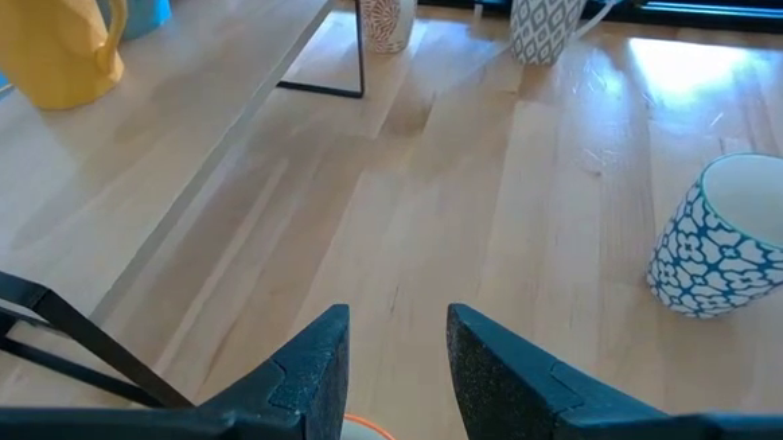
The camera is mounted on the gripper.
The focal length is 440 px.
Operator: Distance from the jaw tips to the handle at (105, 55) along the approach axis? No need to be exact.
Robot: 23 cm.
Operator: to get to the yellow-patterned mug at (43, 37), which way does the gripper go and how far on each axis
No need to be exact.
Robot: Left 21 cm; up 9 cm; forward 20 cm.
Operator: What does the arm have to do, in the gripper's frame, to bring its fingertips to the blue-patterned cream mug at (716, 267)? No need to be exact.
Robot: Right 23 cm; down 6 cm; forward 17 cm.
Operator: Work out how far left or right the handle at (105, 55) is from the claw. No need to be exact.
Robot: Left 19 cm.
